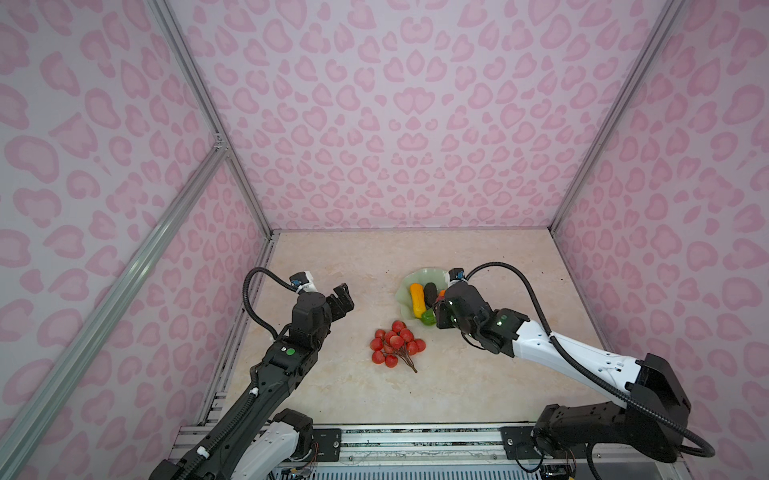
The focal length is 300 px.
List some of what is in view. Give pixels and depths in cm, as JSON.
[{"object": "red cherry tomato bunch", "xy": [387, 347], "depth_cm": 87.8}, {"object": "yellow fake fruit", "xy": [419, 305], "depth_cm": 95.9}, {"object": "aluminium frame diagonal bar", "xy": [218, 150], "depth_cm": 91.4}]
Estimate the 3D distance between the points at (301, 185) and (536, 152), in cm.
83.3
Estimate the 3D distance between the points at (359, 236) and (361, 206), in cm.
12.6
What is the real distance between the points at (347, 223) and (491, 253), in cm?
59.3
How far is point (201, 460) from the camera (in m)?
0.409
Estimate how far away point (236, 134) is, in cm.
95.0
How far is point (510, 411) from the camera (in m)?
0.809
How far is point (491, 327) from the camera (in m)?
0.580
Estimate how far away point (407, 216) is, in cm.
122.1
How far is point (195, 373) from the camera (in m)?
0.839
